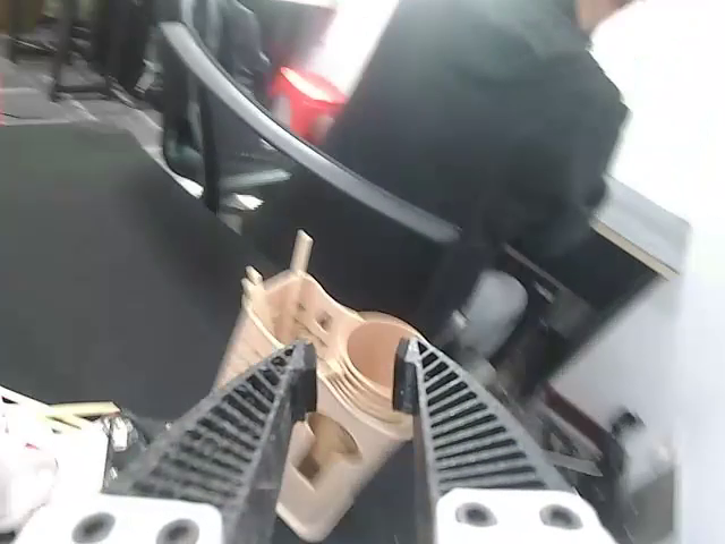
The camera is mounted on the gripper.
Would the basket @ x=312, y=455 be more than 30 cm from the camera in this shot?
Yes.

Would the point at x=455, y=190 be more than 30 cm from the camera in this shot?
Yes.

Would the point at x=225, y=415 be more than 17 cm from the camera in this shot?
No.

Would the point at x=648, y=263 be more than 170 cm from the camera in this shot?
No.

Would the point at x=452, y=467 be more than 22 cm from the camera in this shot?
No.

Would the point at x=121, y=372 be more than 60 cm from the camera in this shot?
No.

